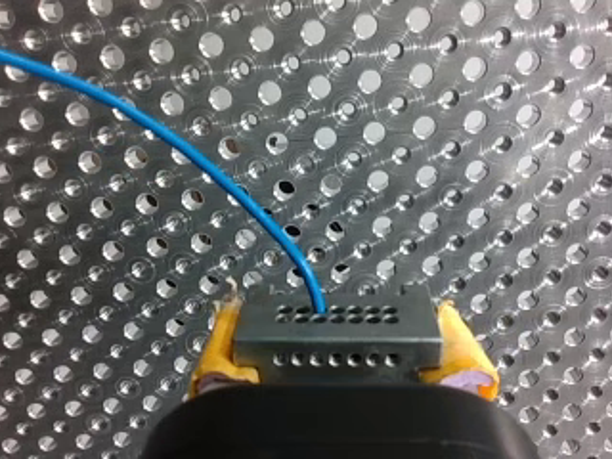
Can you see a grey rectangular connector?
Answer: Yes
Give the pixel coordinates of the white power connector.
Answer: Can't see any white power connector
